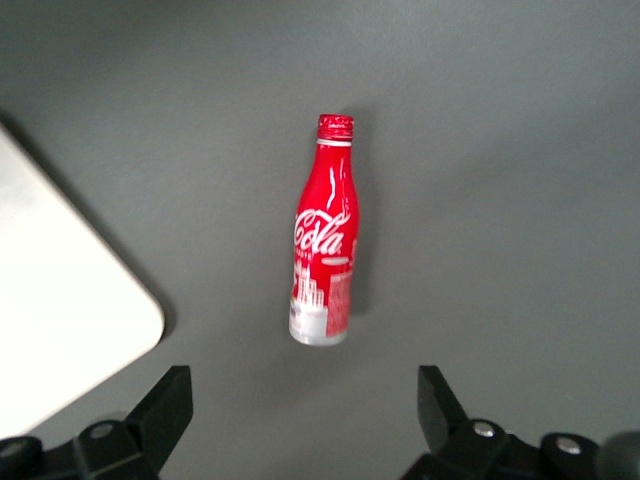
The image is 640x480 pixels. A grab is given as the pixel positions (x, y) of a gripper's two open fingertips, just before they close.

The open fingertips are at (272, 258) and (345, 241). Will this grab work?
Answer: No

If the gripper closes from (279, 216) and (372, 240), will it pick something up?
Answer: Yes

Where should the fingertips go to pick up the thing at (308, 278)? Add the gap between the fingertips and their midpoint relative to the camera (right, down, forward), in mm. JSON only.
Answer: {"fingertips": [[283, 224], [369, 232]], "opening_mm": 70, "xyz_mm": [2, -10, 314]}

